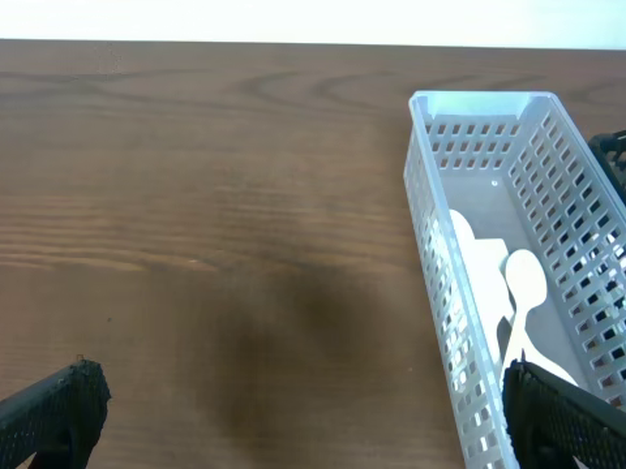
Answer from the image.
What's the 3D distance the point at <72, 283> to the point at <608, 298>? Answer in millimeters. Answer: 406 millimetres
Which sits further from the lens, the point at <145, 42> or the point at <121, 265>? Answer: the point at <145, 42>
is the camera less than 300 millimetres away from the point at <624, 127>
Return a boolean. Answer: false
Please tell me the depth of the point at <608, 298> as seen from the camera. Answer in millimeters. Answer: 297 millimetres
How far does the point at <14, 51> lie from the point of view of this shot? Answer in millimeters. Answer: 532 millimetres
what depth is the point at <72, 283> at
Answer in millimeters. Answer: 342 millimetres
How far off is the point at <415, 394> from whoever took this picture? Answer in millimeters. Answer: 305 millimetres
